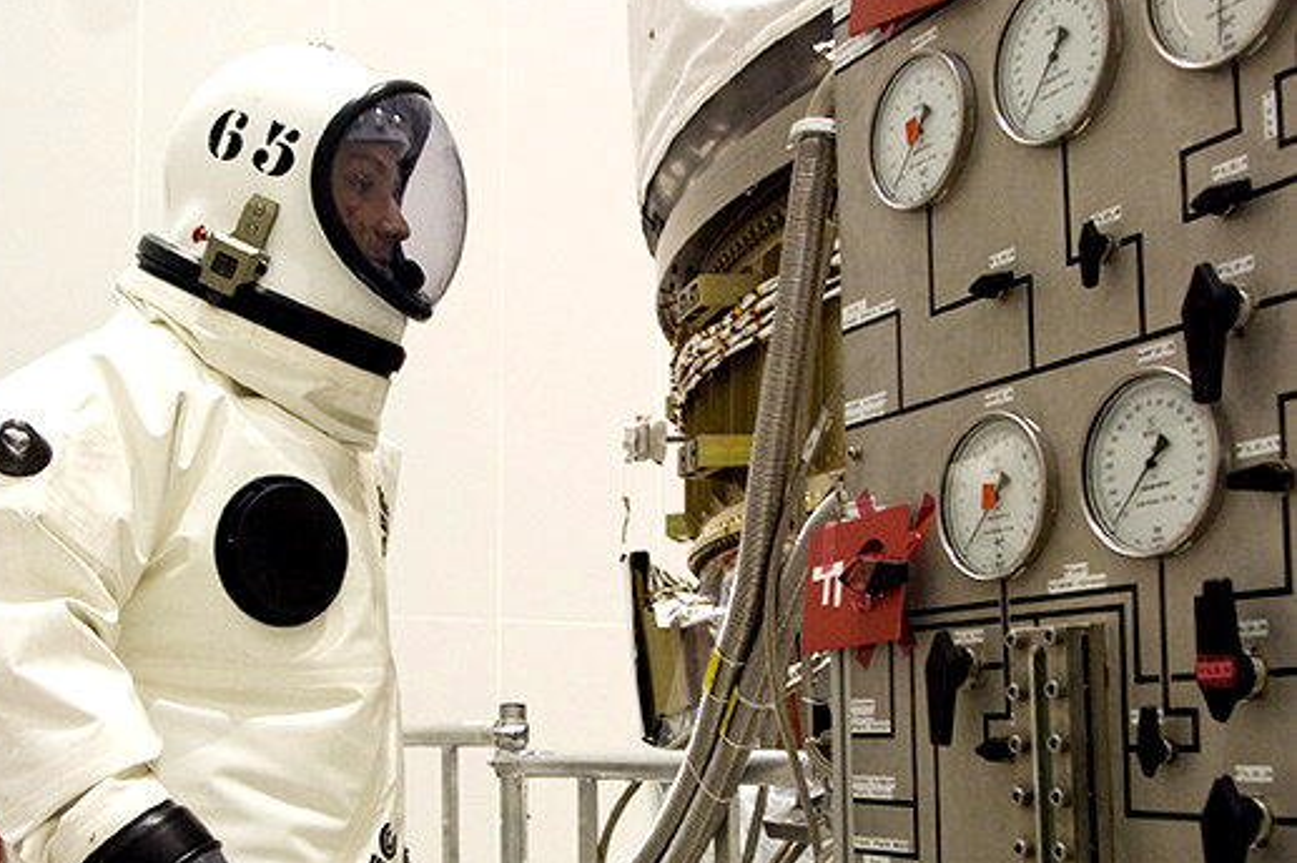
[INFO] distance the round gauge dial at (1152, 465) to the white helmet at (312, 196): 1.16 m
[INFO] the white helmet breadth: 0.35 m
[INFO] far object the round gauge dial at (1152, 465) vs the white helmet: the white helmet
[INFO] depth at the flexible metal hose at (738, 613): 2.20 m
